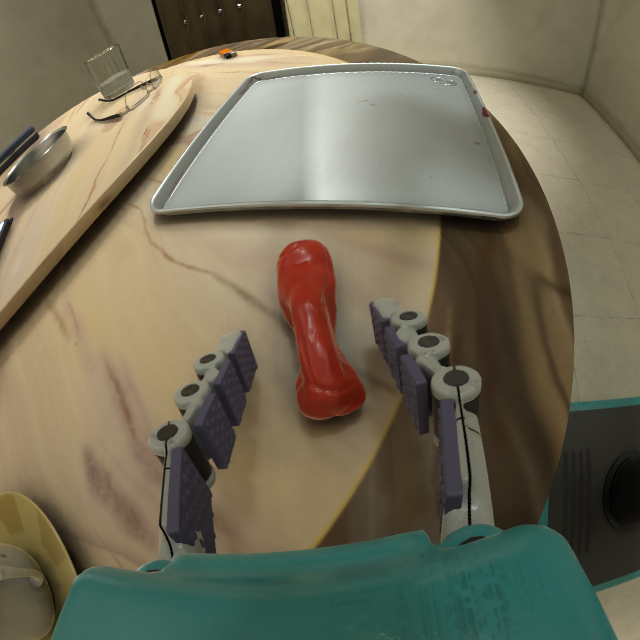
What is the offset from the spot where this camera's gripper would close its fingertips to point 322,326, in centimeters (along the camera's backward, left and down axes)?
(-0.3, -0.5, -1.2)

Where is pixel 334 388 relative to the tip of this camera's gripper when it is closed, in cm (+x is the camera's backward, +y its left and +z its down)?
(0.7, -1.0, 1.5)

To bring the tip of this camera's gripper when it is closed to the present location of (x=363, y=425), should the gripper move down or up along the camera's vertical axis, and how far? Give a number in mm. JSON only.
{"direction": "down", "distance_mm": 39}

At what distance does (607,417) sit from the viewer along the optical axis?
552 millimetres

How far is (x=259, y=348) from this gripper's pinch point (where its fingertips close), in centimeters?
5.3

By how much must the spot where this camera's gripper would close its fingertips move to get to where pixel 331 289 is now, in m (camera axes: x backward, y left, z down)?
(-0.027, -0.010, -0.031)

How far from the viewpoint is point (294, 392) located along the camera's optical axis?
0.575 ft

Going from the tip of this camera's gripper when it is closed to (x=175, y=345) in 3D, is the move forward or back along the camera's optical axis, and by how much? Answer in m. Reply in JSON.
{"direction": "forward", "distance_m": 0.052}

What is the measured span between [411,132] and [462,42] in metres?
2.51

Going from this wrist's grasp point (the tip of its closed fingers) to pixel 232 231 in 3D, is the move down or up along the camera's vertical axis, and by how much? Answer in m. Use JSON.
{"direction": "up", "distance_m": 0.082}

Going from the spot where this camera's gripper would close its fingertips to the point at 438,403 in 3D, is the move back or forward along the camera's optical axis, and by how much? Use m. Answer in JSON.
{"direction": "back", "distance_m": 0.061}

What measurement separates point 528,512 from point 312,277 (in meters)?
0.17

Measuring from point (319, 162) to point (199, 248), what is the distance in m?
0.13

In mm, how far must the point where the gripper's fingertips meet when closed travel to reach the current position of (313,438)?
48

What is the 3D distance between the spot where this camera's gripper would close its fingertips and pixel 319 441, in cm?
4.9

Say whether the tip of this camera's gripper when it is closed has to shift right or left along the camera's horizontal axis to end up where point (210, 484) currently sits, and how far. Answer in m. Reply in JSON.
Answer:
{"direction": "left", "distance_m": 0.033}

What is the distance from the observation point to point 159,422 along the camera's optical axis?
0.18 meters

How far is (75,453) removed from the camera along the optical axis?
173 millimetres

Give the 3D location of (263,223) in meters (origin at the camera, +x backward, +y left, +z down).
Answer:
(-0.241, 0.043, -0.073)

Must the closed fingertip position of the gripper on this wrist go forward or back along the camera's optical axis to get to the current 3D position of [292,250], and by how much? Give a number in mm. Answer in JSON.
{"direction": "forward", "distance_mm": 38}
